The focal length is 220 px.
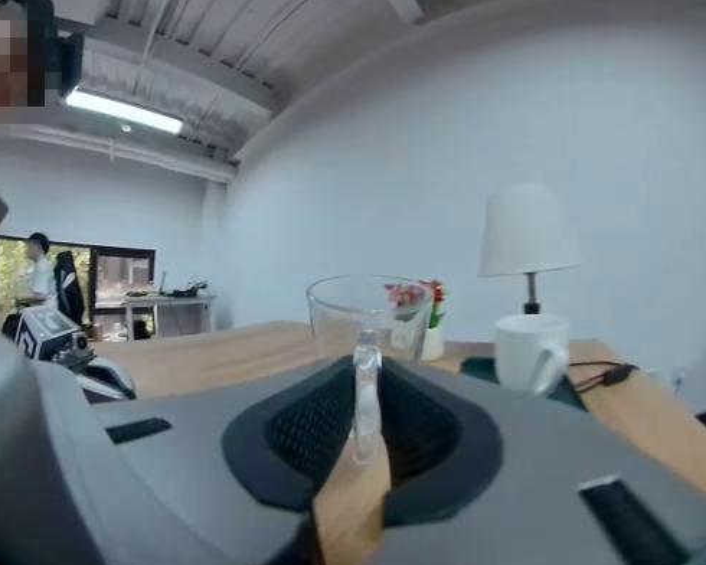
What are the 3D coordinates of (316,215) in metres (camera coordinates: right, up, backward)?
(-0.282, 0.503, -1.574)

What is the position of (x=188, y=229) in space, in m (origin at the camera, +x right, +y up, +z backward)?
(-2.498, 0.709, -2.769)

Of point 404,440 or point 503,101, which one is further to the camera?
point 503,101

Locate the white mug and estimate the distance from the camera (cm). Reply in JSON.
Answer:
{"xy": [530, 353], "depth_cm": 16.6}

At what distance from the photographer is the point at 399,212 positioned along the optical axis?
1158 mm

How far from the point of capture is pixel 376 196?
4.070ft

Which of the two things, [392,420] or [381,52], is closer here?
[392,420]

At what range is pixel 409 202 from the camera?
3.656ft

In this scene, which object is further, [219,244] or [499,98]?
[219,244]

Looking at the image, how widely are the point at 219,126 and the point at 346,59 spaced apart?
2122 mm

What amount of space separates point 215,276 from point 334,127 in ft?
8.31

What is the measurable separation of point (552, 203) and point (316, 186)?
1.56 m

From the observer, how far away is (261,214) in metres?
2.09

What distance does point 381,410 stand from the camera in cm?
10.6

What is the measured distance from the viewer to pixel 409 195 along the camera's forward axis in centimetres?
111.1

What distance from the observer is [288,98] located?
5.589 ft

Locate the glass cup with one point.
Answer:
(366, 312)

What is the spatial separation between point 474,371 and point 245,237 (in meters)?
2.54

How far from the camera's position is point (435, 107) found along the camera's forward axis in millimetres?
953
